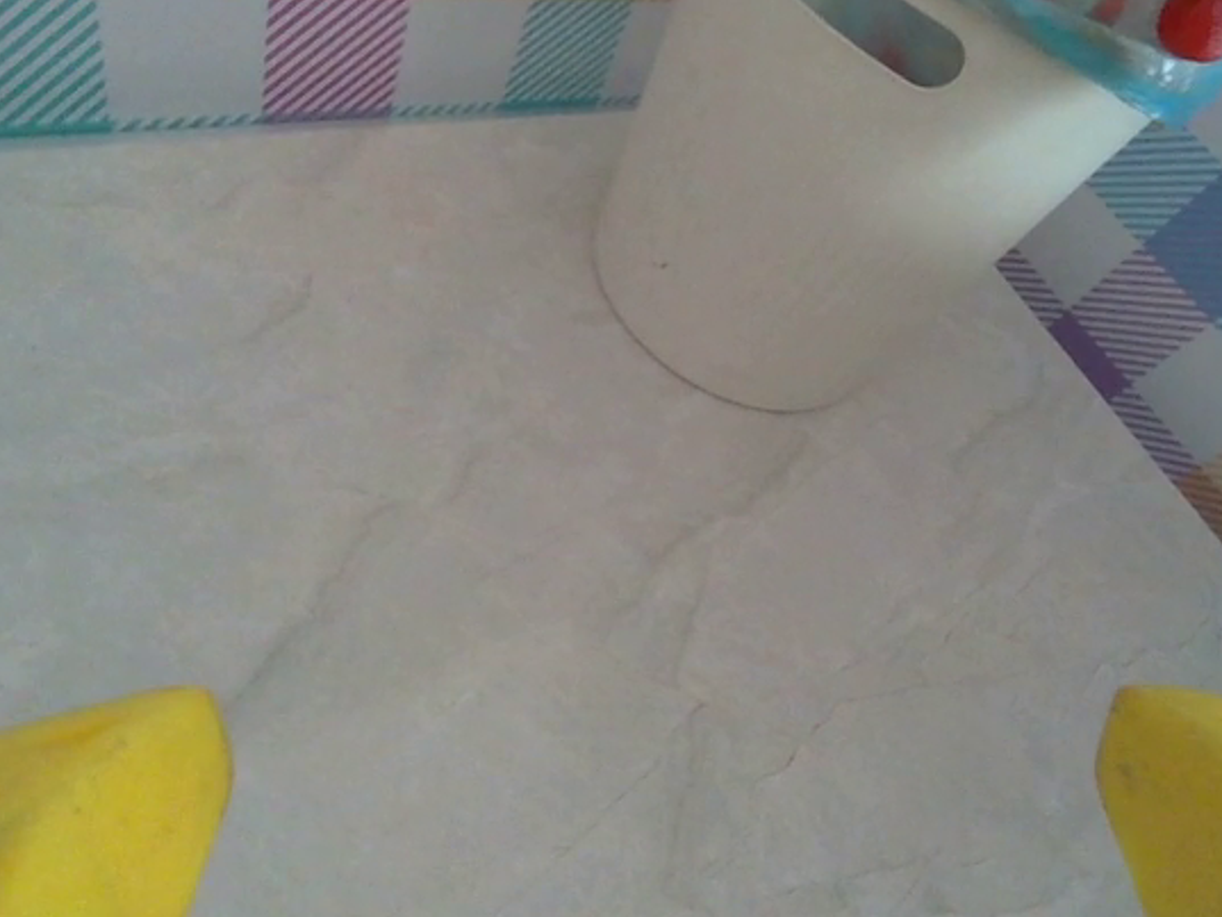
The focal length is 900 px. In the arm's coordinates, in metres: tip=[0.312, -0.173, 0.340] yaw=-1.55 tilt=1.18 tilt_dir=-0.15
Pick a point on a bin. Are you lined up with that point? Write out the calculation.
Bin: at (829, 189)
Where the gripper would land if it went straight down: below the image
Offset right in the image ≈ 0.142 m
Offset up in the image ≈ 0.317 m
Image right, in the arm's axes = (cos(yaw), sin(yaw)) = (cos(-1.55), sin(-1.55)) = (0.021, -1.000)
Image up, in the arm's axes = (-sin(yaw), cos(yaw)) = (1.000, 0.021)
Move = offset right · image right + offset up · image up = 0.142 · (0.021, -1.000) + 0.317 · (1.000, 0.021) = (0.320, -0.135) m
Goal = tip + move = (0.312, -0.173) + (0.320, -0.135) = (0.632, -0.308) m
Length of the move = √(0.320² + (-0.135)²) = 0.347 m
Lined up (within 0.02 m)? 0.347 ≥ 0.02, so no
